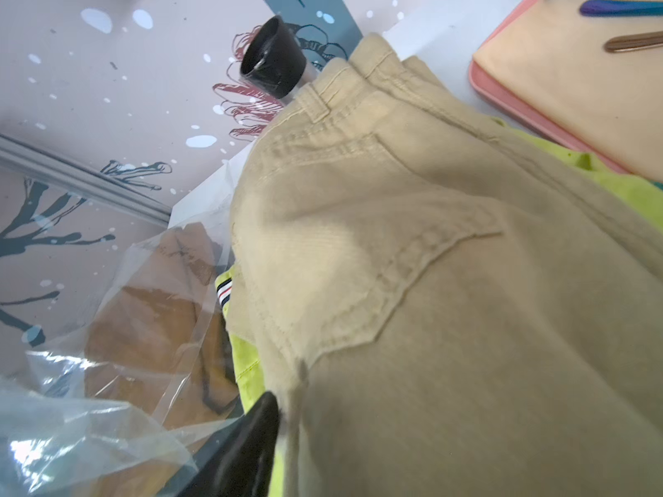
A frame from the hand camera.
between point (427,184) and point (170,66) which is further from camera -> point (170,66)
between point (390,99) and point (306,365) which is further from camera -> point (390,99)
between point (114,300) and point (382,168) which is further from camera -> point (114,300)
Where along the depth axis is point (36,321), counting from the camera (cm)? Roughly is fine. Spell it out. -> fifty-seven centimetres
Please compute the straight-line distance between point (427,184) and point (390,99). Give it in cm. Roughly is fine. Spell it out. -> seven centimetres
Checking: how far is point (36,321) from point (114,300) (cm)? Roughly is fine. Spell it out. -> forty-four centimetres
